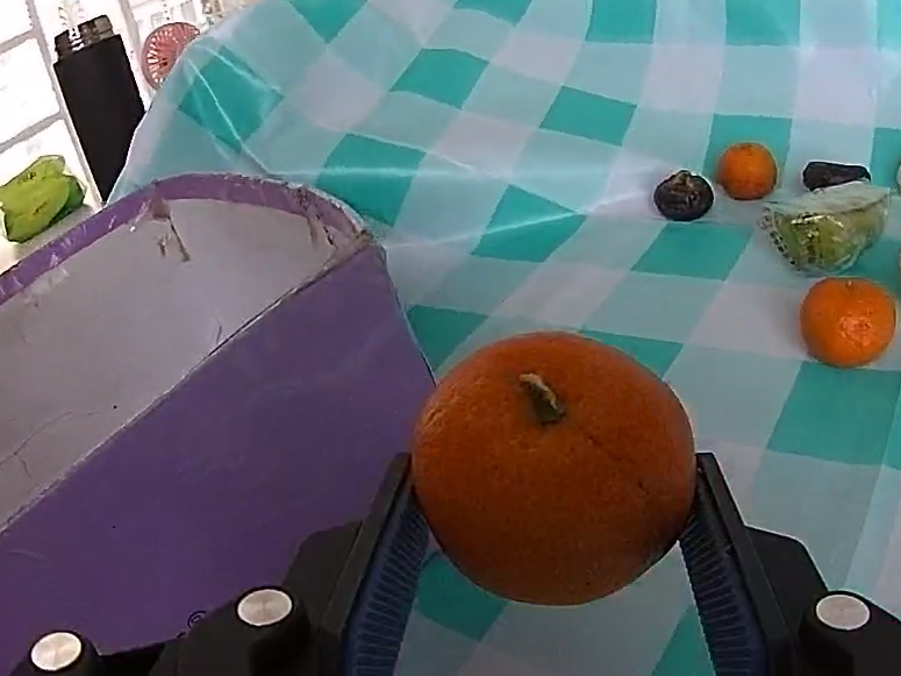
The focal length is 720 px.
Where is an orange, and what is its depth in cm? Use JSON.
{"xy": [849, 315], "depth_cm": 28.0}
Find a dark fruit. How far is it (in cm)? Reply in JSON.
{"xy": [680, 194], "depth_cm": 43.4}
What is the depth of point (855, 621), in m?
0.074
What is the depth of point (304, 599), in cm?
8.2
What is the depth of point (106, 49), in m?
0.482
